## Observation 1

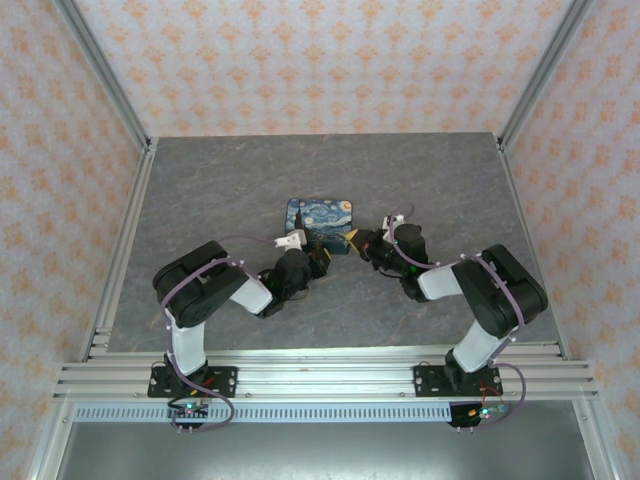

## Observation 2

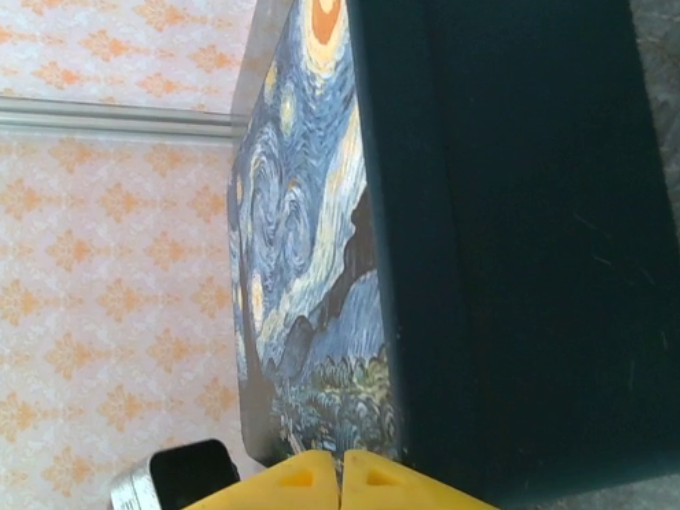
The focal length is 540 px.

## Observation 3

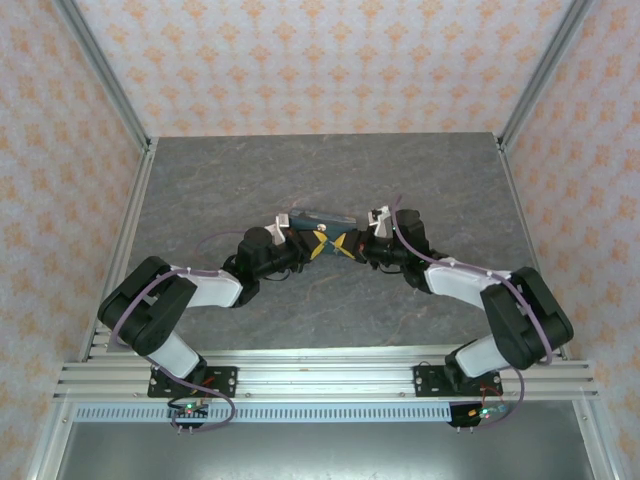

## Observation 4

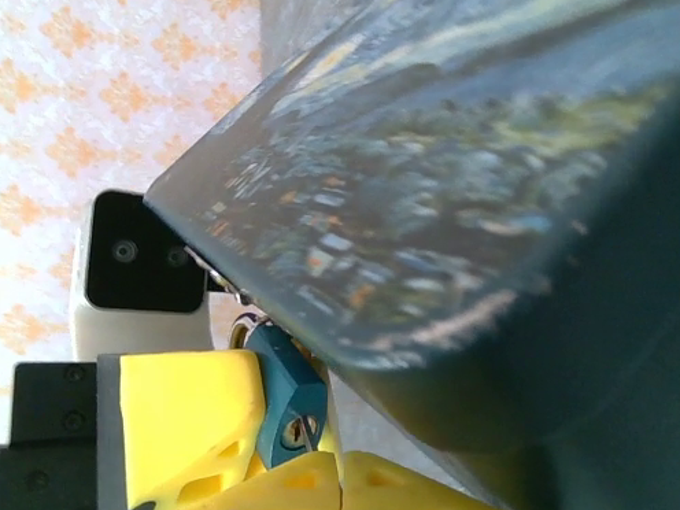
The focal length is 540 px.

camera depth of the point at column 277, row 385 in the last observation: 110 mm.
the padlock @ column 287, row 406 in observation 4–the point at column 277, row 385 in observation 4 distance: 5 mm.
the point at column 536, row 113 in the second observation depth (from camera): 111 mm.
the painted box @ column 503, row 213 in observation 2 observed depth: 104 mm.
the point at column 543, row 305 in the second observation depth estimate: 102 mm.
